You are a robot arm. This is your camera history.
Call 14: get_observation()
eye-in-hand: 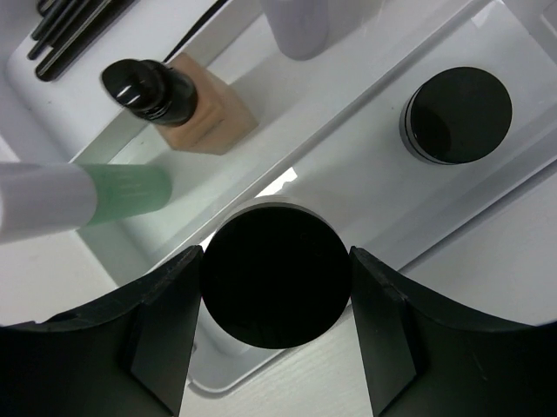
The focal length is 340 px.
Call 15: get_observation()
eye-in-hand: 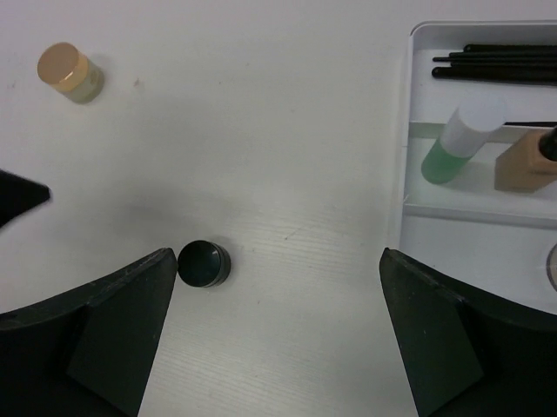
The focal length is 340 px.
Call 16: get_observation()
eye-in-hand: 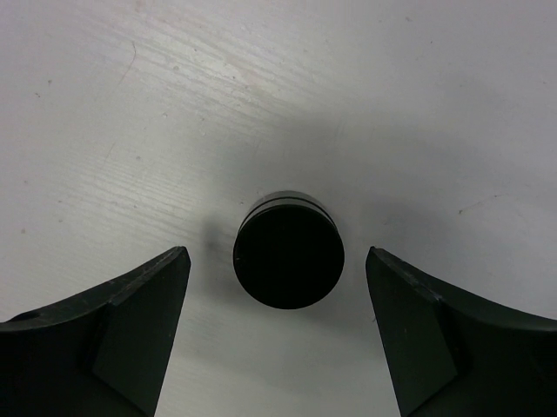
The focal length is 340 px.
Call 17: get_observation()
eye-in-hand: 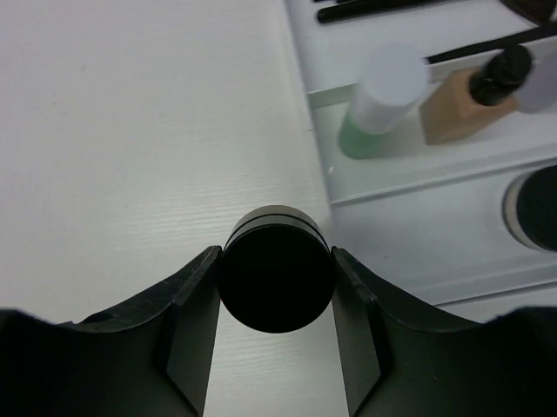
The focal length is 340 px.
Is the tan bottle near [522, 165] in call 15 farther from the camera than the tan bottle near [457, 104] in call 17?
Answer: Yes.
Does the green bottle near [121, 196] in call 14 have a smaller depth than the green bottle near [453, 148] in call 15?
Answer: Yes.
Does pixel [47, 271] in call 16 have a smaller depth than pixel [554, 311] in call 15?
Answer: Yes.
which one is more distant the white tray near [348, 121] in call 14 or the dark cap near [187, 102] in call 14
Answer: The white tray.
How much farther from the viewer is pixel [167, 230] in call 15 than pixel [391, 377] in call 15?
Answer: Approx. 7.1 centimeters.
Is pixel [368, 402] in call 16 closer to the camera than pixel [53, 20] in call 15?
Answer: Yes.
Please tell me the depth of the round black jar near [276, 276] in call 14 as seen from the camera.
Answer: Approx. 13.4 centimeters.
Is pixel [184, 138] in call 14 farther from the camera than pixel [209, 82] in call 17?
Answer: No.
